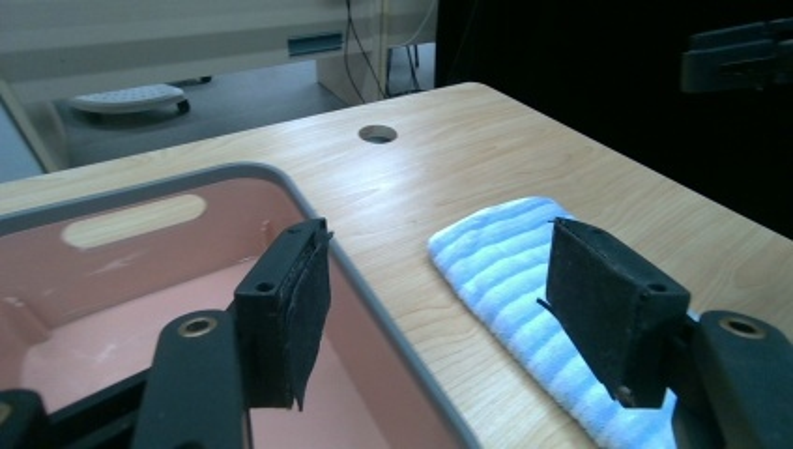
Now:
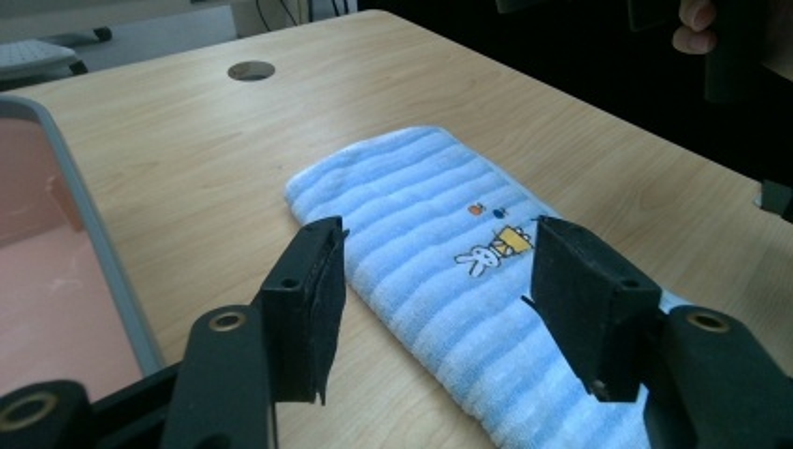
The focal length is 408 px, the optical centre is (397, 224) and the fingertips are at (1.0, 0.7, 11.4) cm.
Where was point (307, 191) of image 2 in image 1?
[449, 247]
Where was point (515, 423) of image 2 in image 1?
out of view
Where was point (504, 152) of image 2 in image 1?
[604, 223]
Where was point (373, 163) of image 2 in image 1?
[498, 227]
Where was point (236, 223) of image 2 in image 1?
[387, 267]
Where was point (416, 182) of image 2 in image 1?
[535, 246]
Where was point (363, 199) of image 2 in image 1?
[494, 257]
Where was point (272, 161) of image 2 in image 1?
[407, 216]
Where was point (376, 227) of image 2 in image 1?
[510, 282]
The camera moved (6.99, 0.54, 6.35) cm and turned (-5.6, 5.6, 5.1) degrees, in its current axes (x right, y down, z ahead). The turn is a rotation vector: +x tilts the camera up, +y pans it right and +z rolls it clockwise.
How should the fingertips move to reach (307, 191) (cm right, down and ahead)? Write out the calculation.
Same point in image 1: (449, 247)
Lens distortion: small
Corrected for the turn = (449, 247) rotated by (5.6, -5.6, -5.1) degrees = (409, 204)
Shift in x = 409 - 307 = 102 px
Pixels from centre = 409 - 397 = 12 px
Depth = (focal length * move right - pixels from centre * move ahead) / shift = (408 * 6.99 - 12 * 6.35) / 102 = (2851.92 - 76.2) / 102 = 2775.72 / 102 = 27.2 cm
Right of the camera = (x - centre x) * depth / focal length = (307 - 397) * 27.2 / 408 = -6.0 cm
Down from the camera = (y - centre y) * depth / focal length = (191 - 224) * 27.2 / 408 = -2.2 cm
Offset = (right, down, depth) - fingertips = (-6.0, -2.2, 27.2) - (1.0, 0.7, 11.4) = (-7.0, -2.9, 15.8) cm
Is that point where the fingertips would close? no
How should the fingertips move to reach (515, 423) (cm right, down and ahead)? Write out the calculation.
Same point in image 1: out of view, so can't triangulate
Depth by eye ~ 17.9 cm
Right of the camera = (x - centre x) * depth / focal length = (515 - 397) * 17.9 / 408 = 5.2 cm
Down from the camera = (y - centre y) * depth / focal length = (423 - 224) * 17.9 / 408 = 8.7 cm
Offset = (right, down, depth) - fingertips = (5.2, 8.7, 17.9) - (1.0, 0.7, 11.4) = (4.2, 8.0, 6.5) cm
Is that point where the fingertips would close? no
